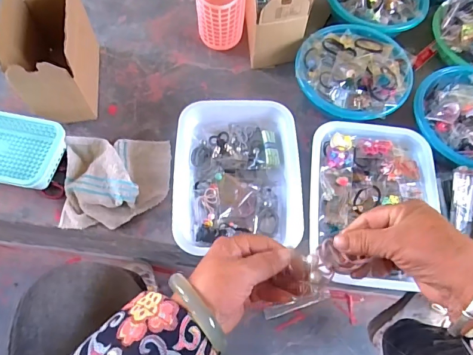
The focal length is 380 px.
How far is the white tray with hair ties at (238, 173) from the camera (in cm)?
67.9
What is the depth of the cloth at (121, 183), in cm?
68.4
